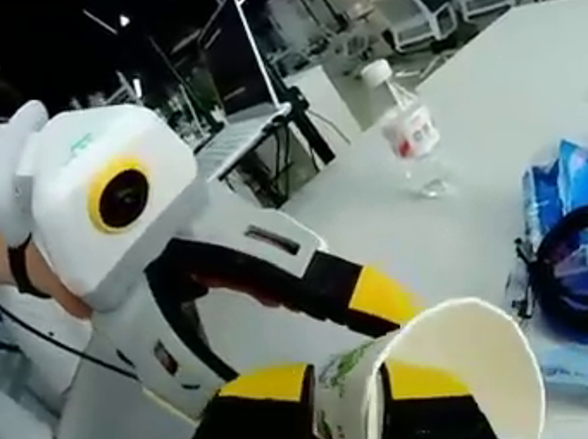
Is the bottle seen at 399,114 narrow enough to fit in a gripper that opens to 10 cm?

Yes

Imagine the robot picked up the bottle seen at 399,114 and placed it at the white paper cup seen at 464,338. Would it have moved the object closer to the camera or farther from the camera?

Closer

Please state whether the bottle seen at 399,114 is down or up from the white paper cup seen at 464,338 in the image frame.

Up

